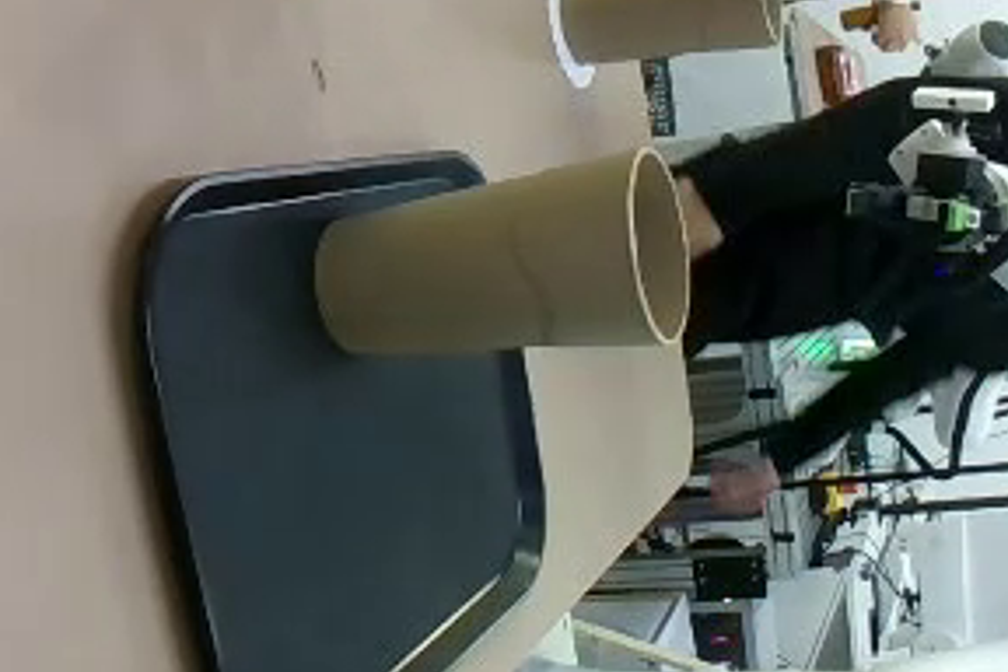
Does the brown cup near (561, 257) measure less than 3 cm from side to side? no
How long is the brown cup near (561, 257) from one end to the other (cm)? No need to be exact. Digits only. 17
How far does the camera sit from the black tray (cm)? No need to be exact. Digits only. 59
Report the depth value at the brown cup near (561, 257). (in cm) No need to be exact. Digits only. 52
